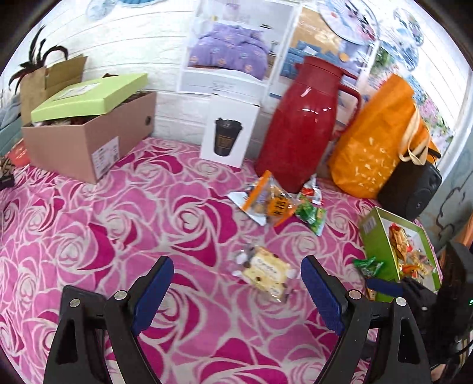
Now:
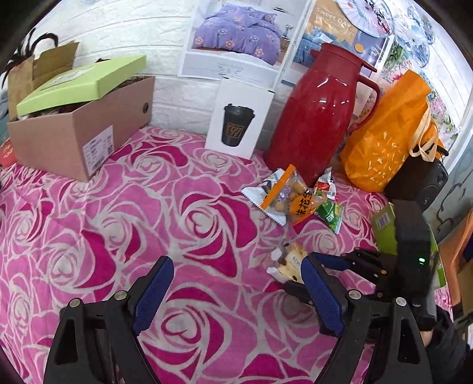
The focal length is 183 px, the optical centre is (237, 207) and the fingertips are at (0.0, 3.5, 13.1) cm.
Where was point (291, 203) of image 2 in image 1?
[268, 205]
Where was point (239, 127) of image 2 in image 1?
[228, 138]
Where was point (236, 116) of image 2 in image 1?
[225, 128]
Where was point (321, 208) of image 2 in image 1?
[302, 211]
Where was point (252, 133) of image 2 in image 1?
[241, 144]
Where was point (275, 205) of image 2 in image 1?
[254, 207]
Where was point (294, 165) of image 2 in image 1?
[272, 171]
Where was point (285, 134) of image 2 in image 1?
[273, 144]
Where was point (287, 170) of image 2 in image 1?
[264, 176]
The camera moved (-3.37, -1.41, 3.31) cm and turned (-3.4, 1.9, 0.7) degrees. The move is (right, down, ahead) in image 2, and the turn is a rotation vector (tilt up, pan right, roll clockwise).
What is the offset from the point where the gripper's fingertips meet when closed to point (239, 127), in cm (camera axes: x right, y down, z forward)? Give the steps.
Same point in image 1: (228, 138)
Lens distortion: small
With the camera's turn undone = (228, 138) rotated by (3.4, -1.9, -0.7) degrees = (221, 125)
Parallax in x = 221 − 239 = -18 px
Pixels from centre = 221 − 237 = -16 px
Depth = (focal length × move right − pixels from centre × move ahead) / parallax = (183 × (-3.37) − (-16) × 3.31) / (-18) = (-616.71 − (-52.96)) / (-18) = -563.75 / (-18) = 31.3 cm
Right of the camera ≈ 0.3 cm
Down from the camera ≈ -14.7 cm
Offset = (right, down, depth) − fingertips = (0.3, -14.7, 31.3) − (0.0, 3.5, 13.1) = (0.3, -18.2, 18.2) cm
If I closed now, would that point be between the fingertips? no
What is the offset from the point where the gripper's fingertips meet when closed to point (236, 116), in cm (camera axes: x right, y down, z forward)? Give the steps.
Same point in image 1: (225, 128)
Lens distortion: small
With the camera's turn undone = (225, 128) rotated by (3.4, -1.9, -0.7) degrees = (217, 115)
Parallax in x = 217 − 236 = -19 px
Pixels from centre = 217 − 237 = -20 px
Depth = (focal length × move right − pixels from centre × move ahead) / parallax = (183 × (-3.37) − (-20) × 3.31) / (-19) = (-616.71 − (-66.2)) / (-19) = -550.51 / (-19) = 29.0 cm
Right of the camera ≈ -0.3 cm
Down from the camera ≈ -15.9 cm
Offset = (right, down, depth) − fingertips = (-0.3, -15.9, 29.0) − (0.0, 3.5, 13.1) = (-0.3, -19.4, 15.9) cm
If I closed now, would that point be between the fingertips? no
